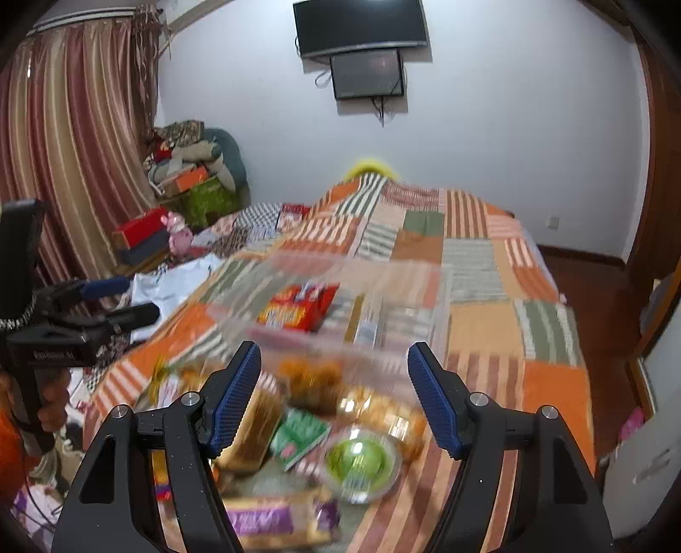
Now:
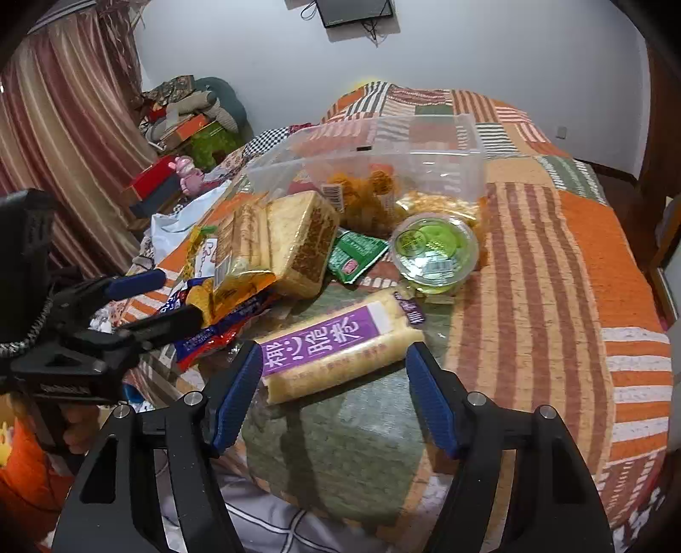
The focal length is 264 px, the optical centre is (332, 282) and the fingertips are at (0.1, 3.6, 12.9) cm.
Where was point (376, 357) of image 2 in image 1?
[290, 542]
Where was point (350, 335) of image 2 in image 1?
[272, 525]
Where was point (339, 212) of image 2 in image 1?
[286, 396]
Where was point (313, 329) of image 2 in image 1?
[245, 512]
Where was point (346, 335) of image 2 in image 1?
[269, 524]
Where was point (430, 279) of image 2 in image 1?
[346, 495]
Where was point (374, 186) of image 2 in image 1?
[322, 381]
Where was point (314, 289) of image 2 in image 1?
[254, 466]
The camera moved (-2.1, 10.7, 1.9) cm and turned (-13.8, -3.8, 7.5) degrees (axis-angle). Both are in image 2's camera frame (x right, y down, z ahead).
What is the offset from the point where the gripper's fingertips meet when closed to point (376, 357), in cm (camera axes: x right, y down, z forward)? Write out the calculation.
Same point in image 1: (290, 542)
Lens distortion: too large to triangulate
Estimated depth ≈ 13.1 cm
Right of the camera ≈ 2.3 cm
Down from the camera ≈ 3.9 cm
Offset = (right, down, depth) - fingertips = (2.3, 3.9, 13.1) - (0.1, 3.6, 12.9) = (2.2, 0.3, 0.2) cm
Between the fingers? maybe
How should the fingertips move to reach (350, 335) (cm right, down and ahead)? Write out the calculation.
Same point in image 1: (272, 525)
Lens distortion: too large to triangulate
Estimated depth ≈ 13.6 cm
Right of the camera = (x - centre x) · depth / focal length = (350 - 332) · 13.6 / 264 = 0.9 cm
Down from the camera = (y - centre y) · depth / focal length = (335 - 282) · 13.6 / 264 = 2.7 cm
Offset = (right, down, depth) - fingertips = (0.9, 2.7, 13.6) - (0.1, 3.6, 12.9) = (0.8, -0.9, 0.7) cm
Between the fingers? maybe
